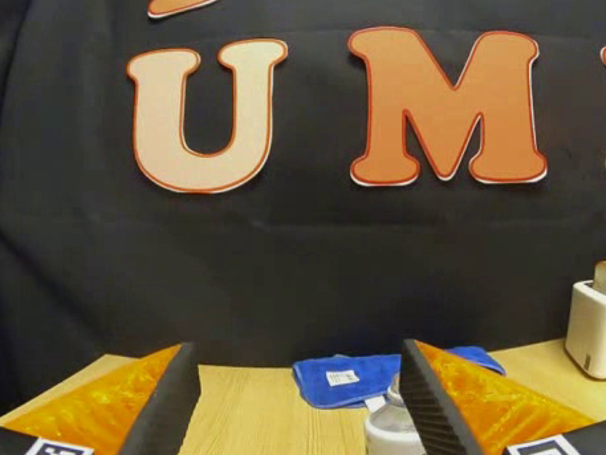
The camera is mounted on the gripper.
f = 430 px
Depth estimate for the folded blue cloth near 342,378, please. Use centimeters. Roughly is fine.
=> I'd estimate 68 centimeters.
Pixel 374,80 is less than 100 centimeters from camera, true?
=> yes
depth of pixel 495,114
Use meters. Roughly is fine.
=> Maybe 0.67 meters.
